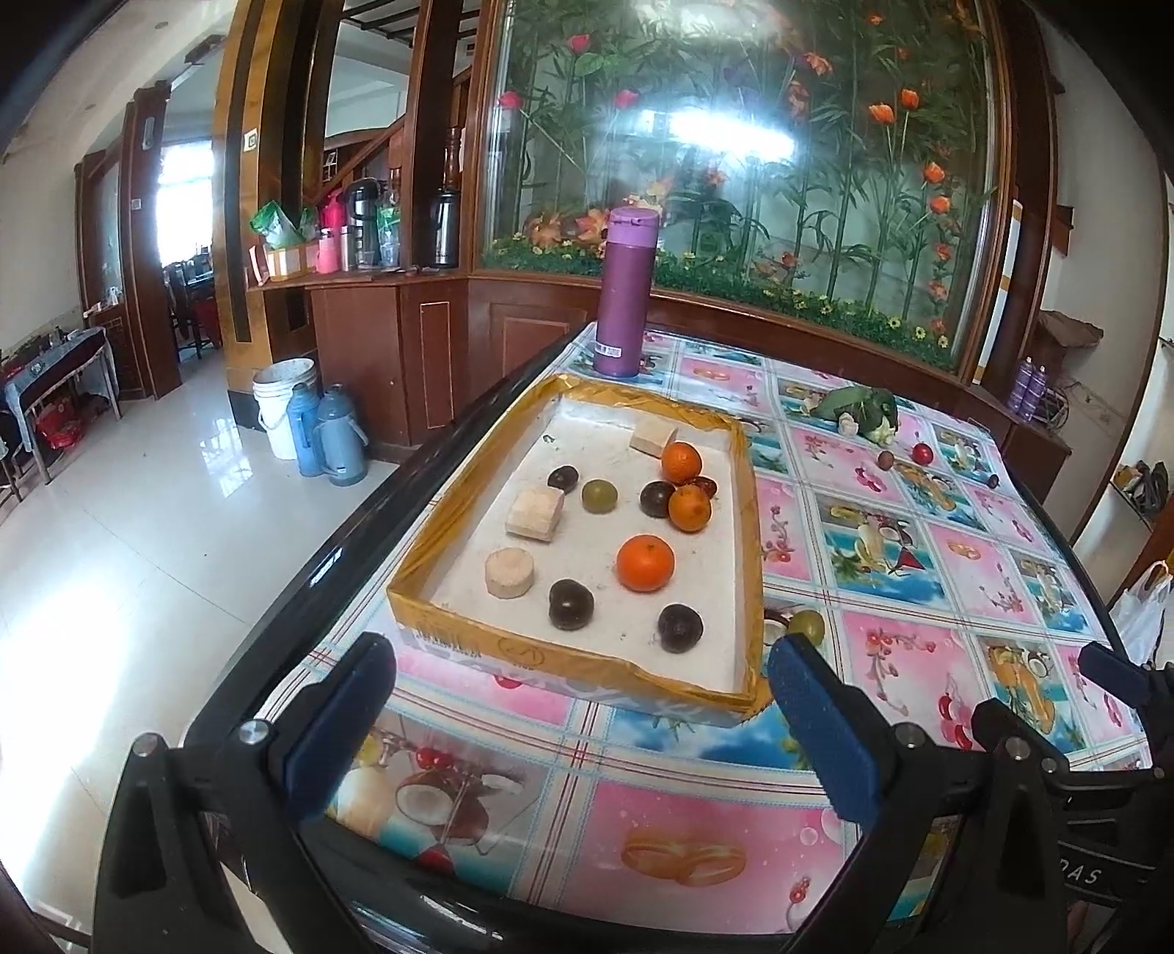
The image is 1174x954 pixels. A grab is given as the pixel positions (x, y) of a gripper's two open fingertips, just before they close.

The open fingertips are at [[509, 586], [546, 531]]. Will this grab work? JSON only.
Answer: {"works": false, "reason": "finger_hits_object"}

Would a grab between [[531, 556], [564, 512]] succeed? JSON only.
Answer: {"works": true}

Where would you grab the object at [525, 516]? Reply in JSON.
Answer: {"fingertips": [[492, 526], [577, 531]]}

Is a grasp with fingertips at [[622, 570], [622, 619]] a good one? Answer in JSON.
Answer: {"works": false, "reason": "misses"}

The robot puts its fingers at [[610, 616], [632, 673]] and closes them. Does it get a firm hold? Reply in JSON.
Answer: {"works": false, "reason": "misses"}

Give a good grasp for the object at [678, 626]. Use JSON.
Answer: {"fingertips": [[639, 633], [715, 637]]}

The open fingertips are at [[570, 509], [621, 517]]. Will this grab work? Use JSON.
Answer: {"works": false, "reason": "slips"}

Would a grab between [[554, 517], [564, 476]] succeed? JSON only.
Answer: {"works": false, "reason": "misses"}

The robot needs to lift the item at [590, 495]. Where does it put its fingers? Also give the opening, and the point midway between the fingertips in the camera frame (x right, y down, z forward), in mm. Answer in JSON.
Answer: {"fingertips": [[574, 496], [623, 505]], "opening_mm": 37, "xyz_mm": [14, -4, 335]}

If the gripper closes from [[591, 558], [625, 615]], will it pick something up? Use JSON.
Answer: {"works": false, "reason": "slips"}

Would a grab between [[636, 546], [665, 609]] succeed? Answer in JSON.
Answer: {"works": true}

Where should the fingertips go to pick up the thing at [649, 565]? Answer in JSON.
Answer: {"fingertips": [[601, 591], [682, 567]]}

